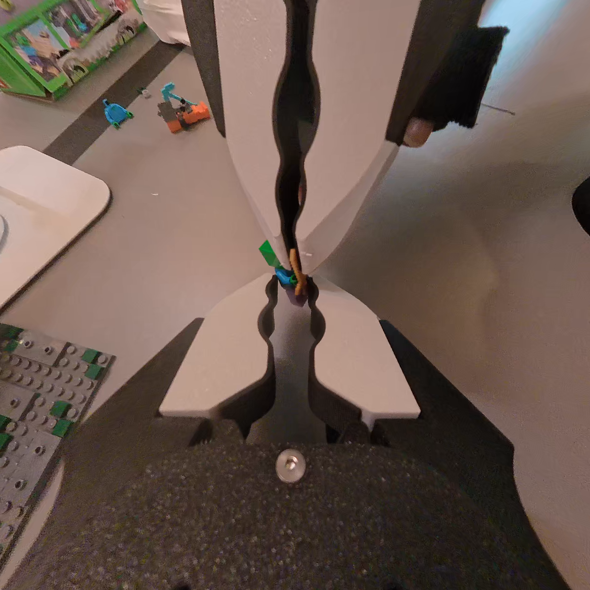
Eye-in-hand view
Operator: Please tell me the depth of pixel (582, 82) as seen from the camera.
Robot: Around 23.5 centimeters.
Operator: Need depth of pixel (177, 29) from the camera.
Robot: Around 30.9 centimeters.
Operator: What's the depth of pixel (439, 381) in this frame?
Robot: Around 7.1 centimeters.
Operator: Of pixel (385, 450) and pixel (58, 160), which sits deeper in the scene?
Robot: Pixel (58, 160).
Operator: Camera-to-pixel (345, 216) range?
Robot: Around 8.5 centimeters.
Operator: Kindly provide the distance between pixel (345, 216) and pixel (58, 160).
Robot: Around 31.3 centimeters.
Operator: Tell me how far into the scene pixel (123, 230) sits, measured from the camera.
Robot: Around 20.6 centimeters.
